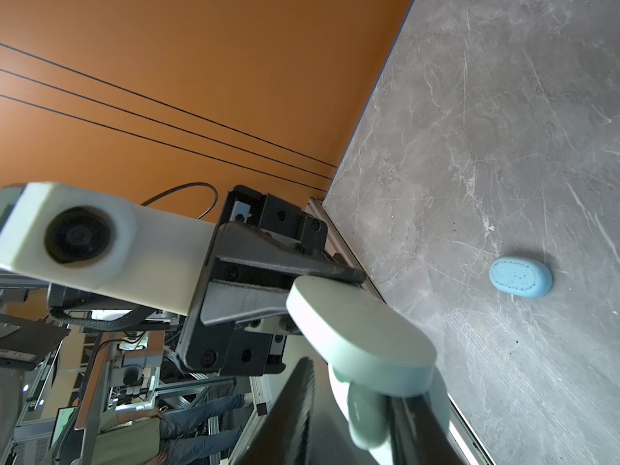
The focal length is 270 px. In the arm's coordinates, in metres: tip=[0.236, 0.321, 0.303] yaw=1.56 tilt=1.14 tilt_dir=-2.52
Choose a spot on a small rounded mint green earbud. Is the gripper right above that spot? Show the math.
Small rounded mint green earbud: pixel (366, 421)
Spot straight below the gripper: (347, 370)
Offset right in the picture: about 0.007 m
Offset up in the picture: about -0.013 m
Picture right, in the arm's axes = (cos(yaw), sin(yaw)) = (cos(1.56), sin(1.56)) = (0.011, 1.000)
Picture up, in the arm's axes = (-sin(yaw), cos(yaw)) = (-1.000, 0.011)
Move = offset right * picture right + offset up * picture up = 0.007 * (0.011, 1.000) + (-0.013) * (-1.000, 0.011) = (0.013, 0.007) m
Goal = tip + move = (0.236, 0.321) + (0.013, 0.007) = (0.249, 0.328) m
Distance to move = sqrt(0.013^2 + 0.007^2) = 0.015 m
Lined up (within 0.02 m)? 0.015 < 0.02, so yes
